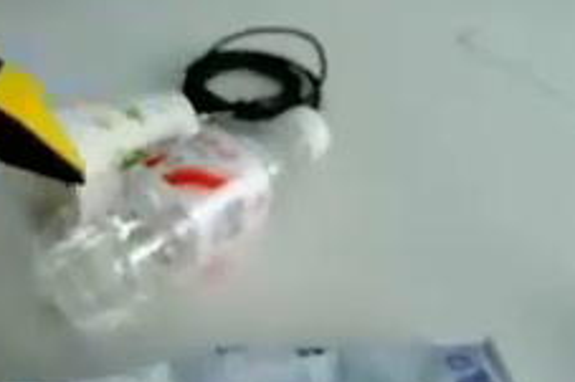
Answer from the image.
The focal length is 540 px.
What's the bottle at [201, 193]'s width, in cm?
5.9
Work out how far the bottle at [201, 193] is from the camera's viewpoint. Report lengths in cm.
24.4
